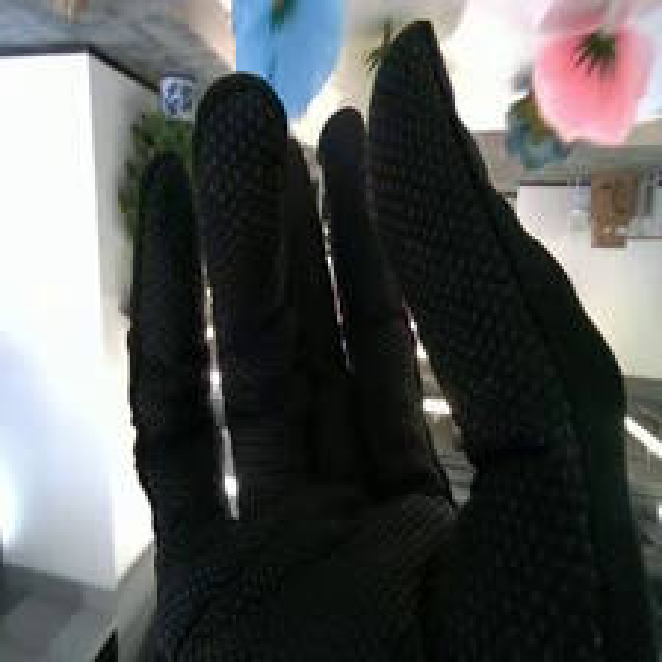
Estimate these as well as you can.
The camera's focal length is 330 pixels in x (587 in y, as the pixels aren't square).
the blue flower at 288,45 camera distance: 11.8 cm
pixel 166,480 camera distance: 9.2 cm
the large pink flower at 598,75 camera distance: 15.2 cm
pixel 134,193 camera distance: 263.7 cm
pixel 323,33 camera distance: 12.3 cm
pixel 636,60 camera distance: 15.0 cm
